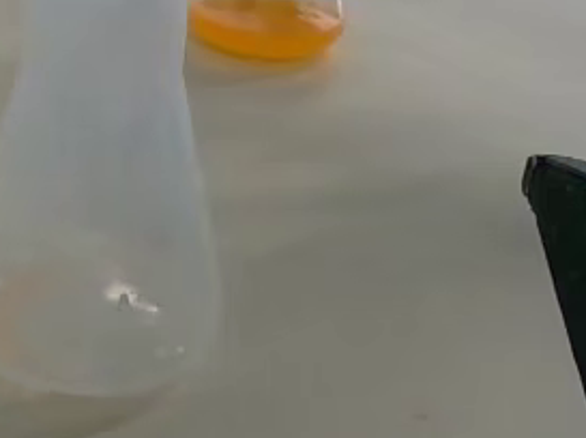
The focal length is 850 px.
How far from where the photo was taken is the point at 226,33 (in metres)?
0.443

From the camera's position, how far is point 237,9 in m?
0.437

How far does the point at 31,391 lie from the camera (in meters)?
0.236

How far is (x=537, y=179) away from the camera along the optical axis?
0.107 meters

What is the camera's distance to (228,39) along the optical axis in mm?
446

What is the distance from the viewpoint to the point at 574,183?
0.098m

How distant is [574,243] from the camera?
0.317 feet

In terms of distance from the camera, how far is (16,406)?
231mm

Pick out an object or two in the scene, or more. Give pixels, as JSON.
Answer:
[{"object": "bottle", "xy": [97, 147]}]
